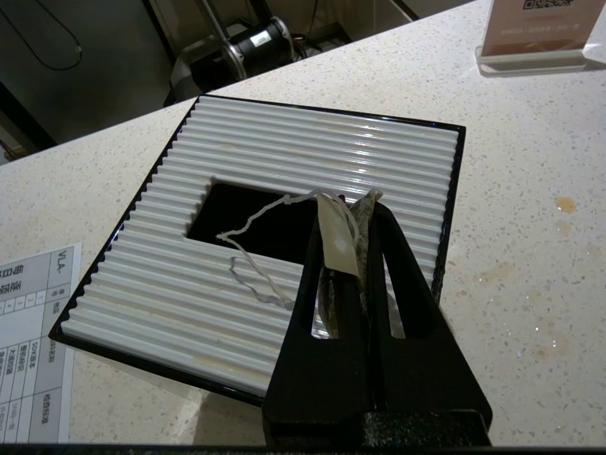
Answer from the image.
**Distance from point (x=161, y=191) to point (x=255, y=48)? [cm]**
Roughly 109.5 cm in a straight line.

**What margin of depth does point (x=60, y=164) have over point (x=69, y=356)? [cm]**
That's about 11.9 cm.

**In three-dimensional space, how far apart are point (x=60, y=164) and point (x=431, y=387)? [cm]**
It's about 45.1 cm.

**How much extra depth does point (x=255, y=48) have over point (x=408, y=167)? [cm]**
Around 99.2 cm deeper.

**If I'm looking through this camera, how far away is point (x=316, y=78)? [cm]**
Around 44.4 cm.

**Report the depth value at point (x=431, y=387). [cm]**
I'd estimate 7.1 cm.

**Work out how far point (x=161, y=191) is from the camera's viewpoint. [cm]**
Maybe 18.2 cm.

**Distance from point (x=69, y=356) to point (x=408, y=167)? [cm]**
Around 28.0 cm.

